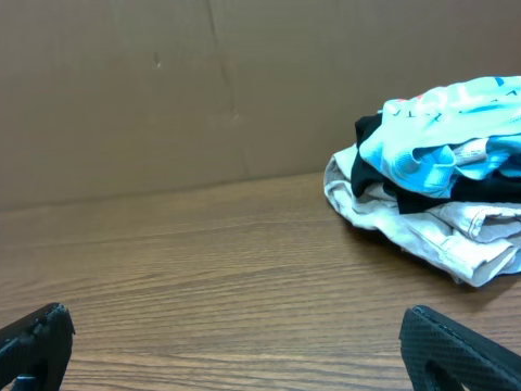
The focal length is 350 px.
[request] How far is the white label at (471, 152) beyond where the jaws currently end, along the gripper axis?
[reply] 8.6 inches.
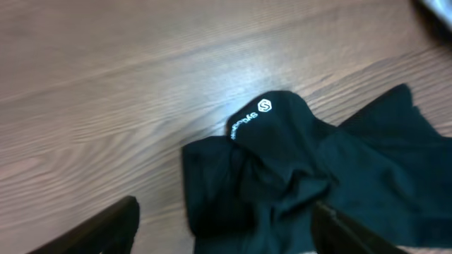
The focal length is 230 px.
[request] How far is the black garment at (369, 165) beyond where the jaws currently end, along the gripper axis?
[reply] 7.7 inches.
